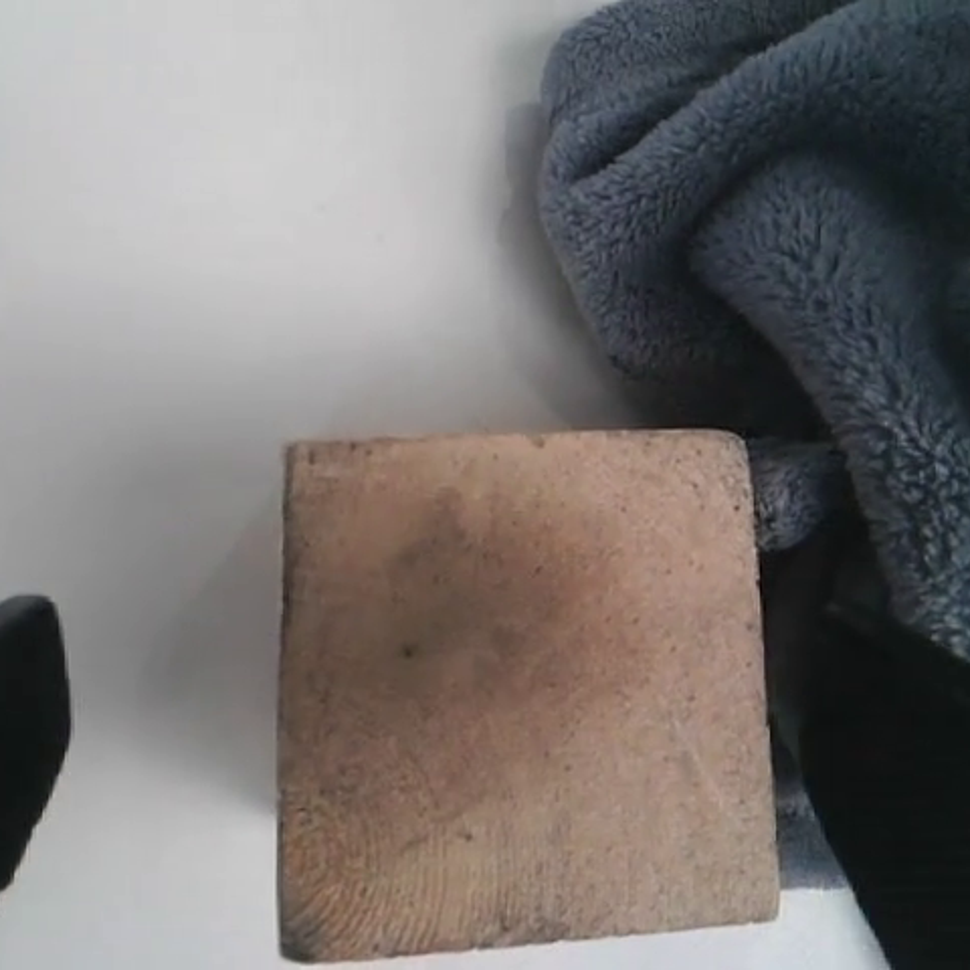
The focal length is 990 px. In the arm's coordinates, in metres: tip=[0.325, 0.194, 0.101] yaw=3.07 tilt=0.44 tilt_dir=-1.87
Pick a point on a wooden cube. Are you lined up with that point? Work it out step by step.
Wooden cube: pixel (522, 722)
Where the gripper would land: (407, 678)
Offset right in the image ≈ 0.017 m
Offset up in the image ≈ -0.006 m
Image right, in the arm's axes = (cos(yaw), sin(yaw)) = (cos(3.07), sin(3.07)) = (-0.997, 0.072)
Image up, in the arm's axes = (-sin(yaw), cos(yaw)) = (-0.072, -0.997)
Move = offset right × image right + offset up × image up = 0.017 × (-0.997, 0.072) + (-0.006) × (-0.072, -0.997) = (-0.017, 0.007) m
New position = tip + move = (0.325, 0.194) + (-0.017, 0.007) = (0.308, 0.201) m
Distance to move = √((-0.017)² + 0.007²) = 0.018 m
Lined up (within 0.02 m)? 0.018 < 0.02, so yes
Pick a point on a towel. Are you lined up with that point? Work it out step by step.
Towel: pixel (805, 201)
Where the gripper would land: (407, 678)
Offset right in the image ≈ 0.082 m
Offset up in the image ≈ 0.091 m
Image right, in the arm's axes = (cos(yaw), sin(yaw)) = (cos(3.07), sin(3.07)) = (-0.997, 0.072)
Image up, in the arm's axes = (-sin(yaw), cos(yaw)) = (-0.072, -0.997)
Move = offset right × image right + offset up × image up = 0.082 × (-0.997, 0.072) + 0.091 × (-0.072, -0.997) = (-0.088, -0.085) m
New position = tip + move = (0.325, 0.194) + (-0.088, -0.085) = (0.237, 0.109) m
Distance to move = √((-0.088)² + (-0.085)²) = 0.122 m
Lined up (within 0.02 m)? 0.122 ≥ 0.02, so no
